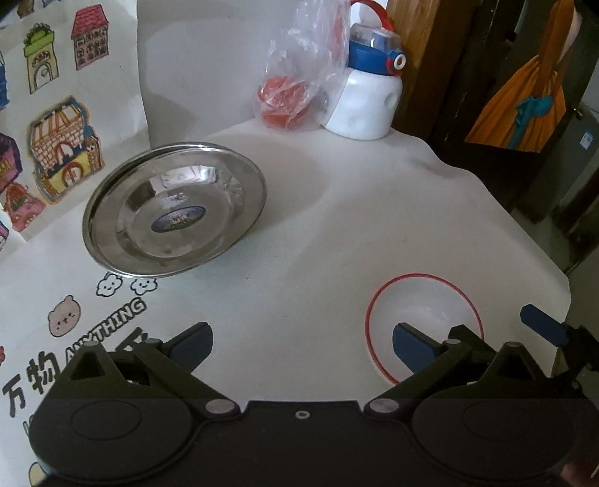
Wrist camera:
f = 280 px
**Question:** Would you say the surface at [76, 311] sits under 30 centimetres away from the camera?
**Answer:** yes

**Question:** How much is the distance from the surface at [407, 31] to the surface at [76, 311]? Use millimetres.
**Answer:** 521 millimetres

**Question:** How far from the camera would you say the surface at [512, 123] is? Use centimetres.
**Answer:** 59.0 centimetres

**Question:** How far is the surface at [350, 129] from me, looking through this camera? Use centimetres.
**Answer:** 33.8 centimetres

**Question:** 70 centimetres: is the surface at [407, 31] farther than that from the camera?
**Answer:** no

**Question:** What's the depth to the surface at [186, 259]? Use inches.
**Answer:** 7.6 inches

